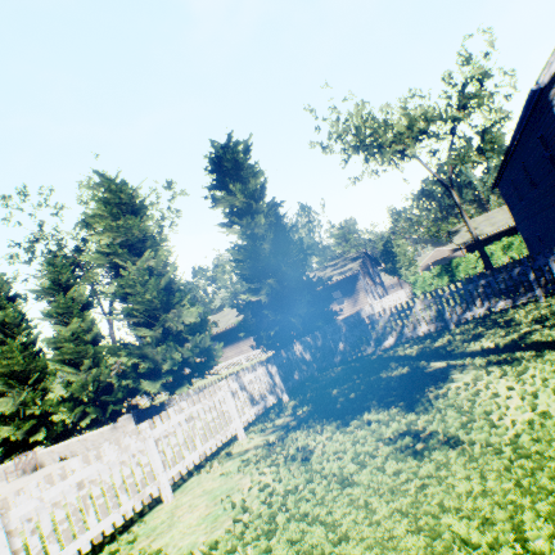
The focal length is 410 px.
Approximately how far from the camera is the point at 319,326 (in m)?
18.4

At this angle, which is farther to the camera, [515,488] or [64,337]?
[64,337]

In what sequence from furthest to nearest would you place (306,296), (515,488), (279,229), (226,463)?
(279,229)
(306,296)
(226,463)
(515,488)

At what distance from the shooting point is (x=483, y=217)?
4365 centimetres

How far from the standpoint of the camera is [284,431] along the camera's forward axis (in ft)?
29.4

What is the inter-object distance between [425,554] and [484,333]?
8.09 meters

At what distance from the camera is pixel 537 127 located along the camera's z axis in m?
14.5

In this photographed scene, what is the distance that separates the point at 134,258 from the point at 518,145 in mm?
19650

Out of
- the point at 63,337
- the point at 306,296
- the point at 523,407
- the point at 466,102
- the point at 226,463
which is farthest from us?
the point at 466,102

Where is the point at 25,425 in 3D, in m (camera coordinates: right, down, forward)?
(-14.14, 8.33, 23.79)

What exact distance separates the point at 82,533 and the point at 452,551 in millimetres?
5321

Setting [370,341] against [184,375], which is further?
[184,375]

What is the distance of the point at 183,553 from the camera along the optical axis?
516cm

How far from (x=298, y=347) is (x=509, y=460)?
34.5 ft

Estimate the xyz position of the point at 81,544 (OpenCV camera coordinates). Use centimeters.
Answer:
(-275, 375, 594)

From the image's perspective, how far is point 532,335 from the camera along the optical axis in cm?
813

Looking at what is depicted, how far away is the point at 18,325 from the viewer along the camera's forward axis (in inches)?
1046

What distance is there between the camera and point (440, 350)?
33.9 feet

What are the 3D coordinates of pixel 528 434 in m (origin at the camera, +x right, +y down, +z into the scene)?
(2.73, 1.70, 4.36)

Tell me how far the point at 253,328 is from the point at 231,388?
29.6 feet

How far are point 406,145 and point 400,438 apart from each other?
1389 inches

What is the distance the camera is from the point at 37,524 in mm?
9525
